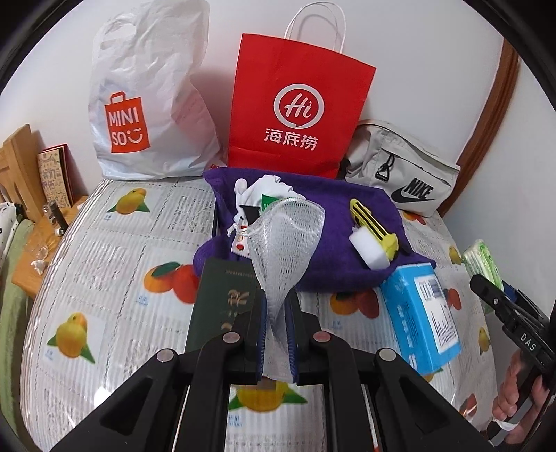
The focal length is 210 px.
Comparing how far the spot at (284,393) and the spot at (408,88) are from the camera, the farther is the spot at (408,88).
The actual distance between the spot at (284,393) and the spot at (408,396) is close to 184 mm.
Relative to the camera, the spot at (226,259) sits at a depth of 256 mm.
Measured from the camera, the farther of the spot at (413,271) and the spot at (427,321) is the spot at (413,271).
